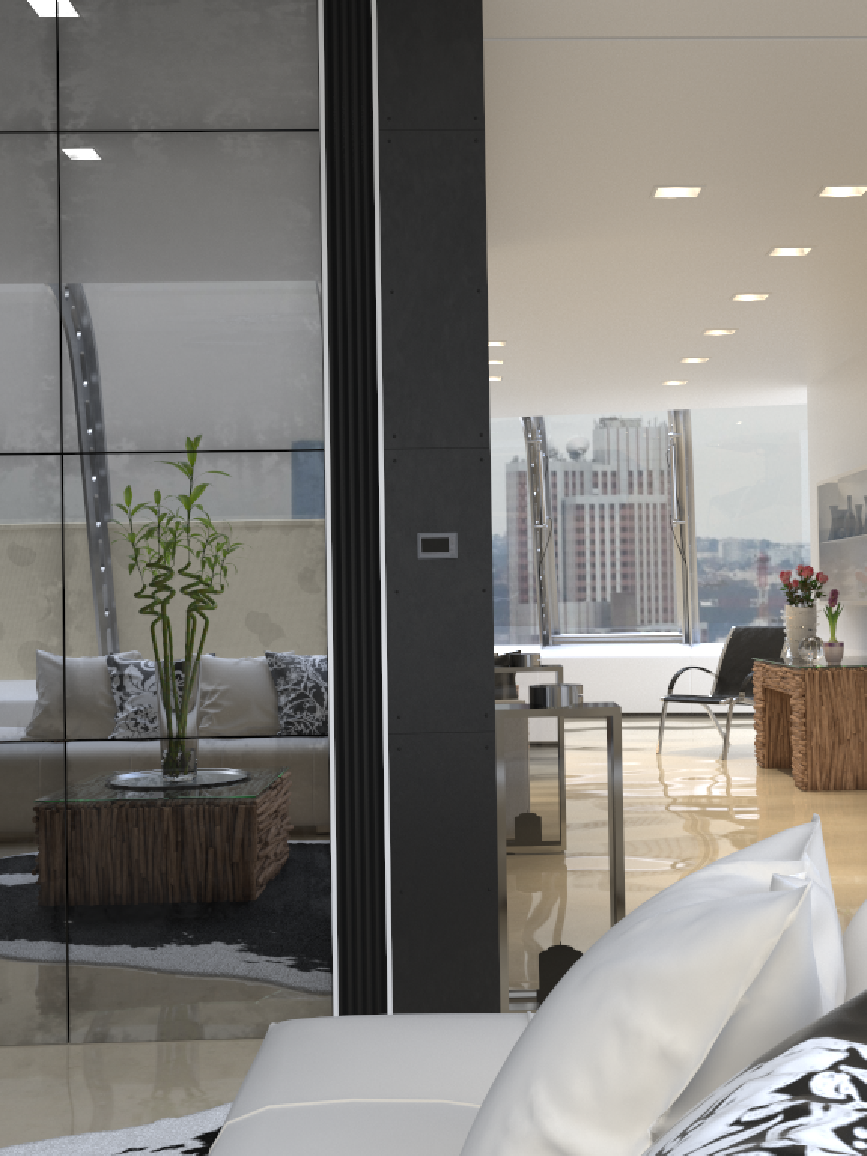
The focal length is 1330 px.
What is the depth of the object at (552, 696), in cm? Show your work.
Opposite edges: (529, 697), (582, 695)
Physical size ≈ 15.2 cm
Size in the image = √((582 - 529)² + (697 - 695)²) = 53 px
Depth = focal length × physical size / size in the image = 1330 × 15.2 / 53 = 381.4 cm
